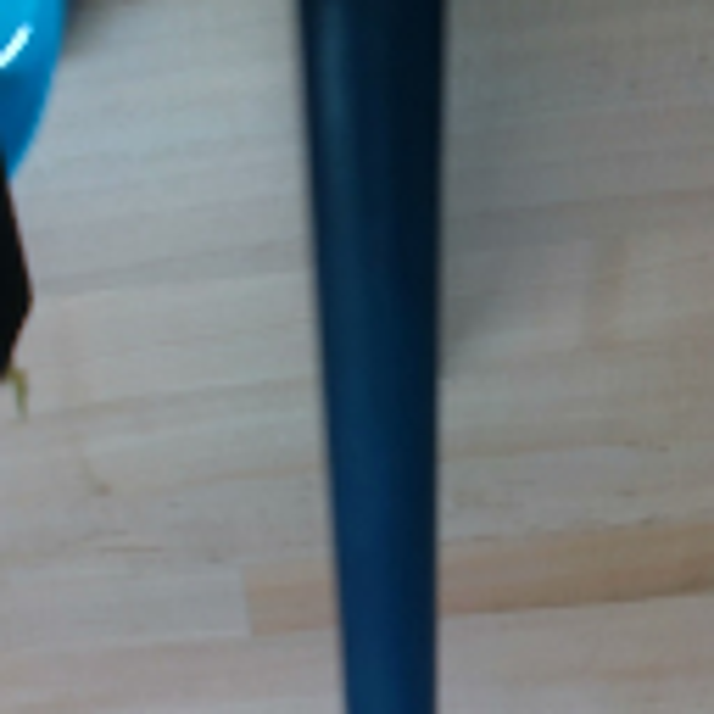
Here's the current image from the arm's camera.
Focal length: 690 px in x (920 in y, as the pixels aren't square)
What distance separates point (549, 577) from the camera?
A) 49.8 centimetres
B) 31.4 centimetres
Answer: B) 31.4 centimetres
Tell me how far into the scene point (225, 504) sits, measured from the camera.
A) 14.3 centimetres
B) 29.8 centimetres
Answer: B) 29.8 centimetres
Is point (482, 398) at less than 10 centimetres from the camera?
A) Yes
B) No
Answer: B) No
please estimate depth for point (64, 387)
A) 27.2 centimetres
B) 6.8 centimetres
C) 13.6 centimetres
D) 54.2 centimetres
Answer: A) 27.2 centimetres
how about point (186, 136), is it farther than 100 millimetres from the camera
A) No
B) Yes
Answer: B) Yes
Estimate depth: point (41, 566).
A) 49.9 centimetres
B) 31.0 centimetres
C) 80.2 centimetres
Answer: B) 31.0 centimetres
